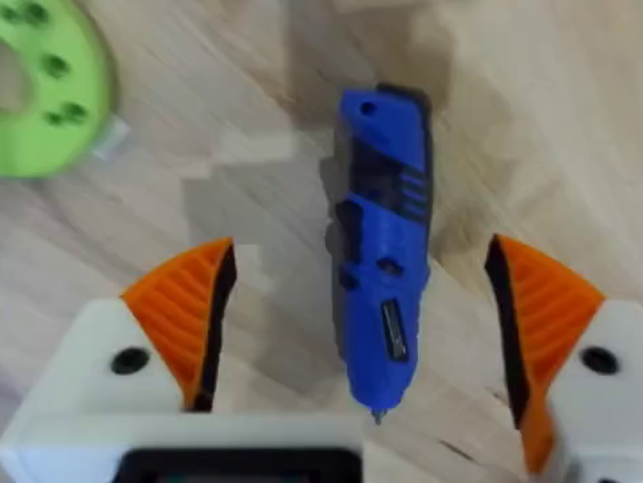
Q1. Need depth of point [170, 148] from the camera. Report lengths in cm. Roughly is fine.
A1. 25 cm.

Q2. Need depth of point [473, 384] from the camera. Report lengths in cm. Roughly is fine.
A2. 37 cm.

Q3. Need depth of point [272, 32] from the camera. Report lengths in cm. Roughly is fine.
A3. 22 cm.

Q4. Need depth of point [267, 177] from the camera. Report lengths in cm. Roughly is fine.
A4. 26 cm.

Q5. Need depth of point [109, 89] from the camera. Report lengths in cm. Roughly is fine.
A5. 22 cm.

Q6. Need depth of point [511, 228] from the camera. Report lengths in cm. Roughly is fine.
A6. 30 cm.

